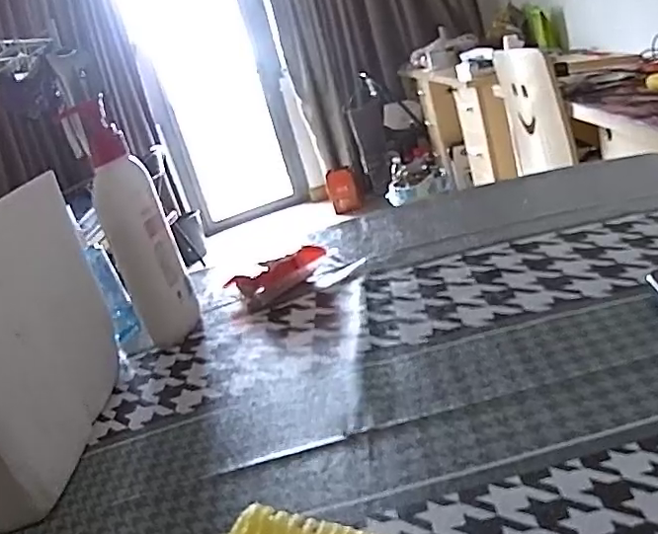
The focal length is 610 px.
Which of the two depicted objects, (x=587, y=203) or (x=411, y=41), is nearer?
(x=587, y=203)

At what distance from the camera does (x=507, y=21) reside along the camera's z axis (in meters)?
2.698

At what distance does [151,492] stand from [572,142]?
0.943 meters

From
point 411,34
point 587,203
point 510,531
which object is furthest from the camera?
point 411,34

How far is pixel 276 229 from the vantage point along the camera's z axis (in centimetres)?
366.3

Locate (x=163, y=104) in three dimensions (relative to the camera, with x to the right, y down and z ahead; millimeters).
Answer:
(-1112, -1105, 3808)

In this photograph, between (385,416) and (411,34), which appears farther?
(411,34)

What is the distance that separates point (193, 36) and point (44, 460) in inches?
153.14

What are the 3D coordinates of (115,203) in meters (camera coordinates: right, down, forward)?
(-0.156, -0.053, 0.423)

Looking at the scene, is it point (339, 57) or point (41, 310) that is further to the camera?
point (339, 57)

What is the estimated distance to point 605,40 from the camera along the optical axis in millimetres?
1932

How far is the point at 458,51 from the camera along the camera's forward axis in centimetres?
281.4

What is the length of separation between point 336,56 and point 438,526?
3.719m

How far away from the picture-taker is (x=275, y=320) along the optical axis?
42.6cm

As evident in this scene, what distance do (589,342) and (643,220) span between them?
177 mm

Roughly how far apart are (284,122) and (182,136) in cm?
67.1

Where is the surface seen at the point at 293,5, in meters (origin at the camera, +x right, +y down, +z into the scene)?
(-0.298, -1.645, 3.549)

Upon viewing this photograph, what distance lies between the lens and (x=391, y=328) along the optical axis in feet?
1.163

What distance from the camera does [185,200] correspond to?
4027 mm

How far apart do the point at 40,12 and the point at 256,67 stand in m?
1.569

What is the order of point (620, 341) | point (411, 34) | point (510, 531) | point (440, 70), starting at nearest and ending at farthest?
point (510, 531) < point (620, 341) < point (440, 70) < point (411, 34)

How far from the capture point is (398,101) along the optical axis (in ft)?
10.730

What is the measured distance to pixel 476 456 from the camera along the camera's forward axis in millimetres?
227
